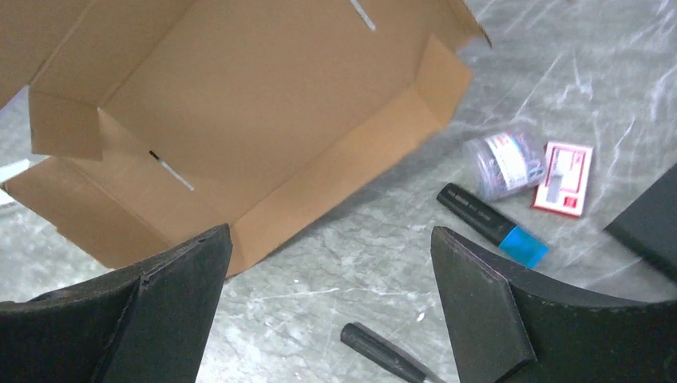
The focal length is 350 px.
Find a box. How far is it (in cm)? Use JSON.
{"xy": [224, 111], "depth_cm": 34.3}
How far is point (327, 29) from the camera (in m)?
0.308
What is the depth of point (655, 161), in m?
0.310
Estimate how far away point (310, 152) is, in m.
0.370
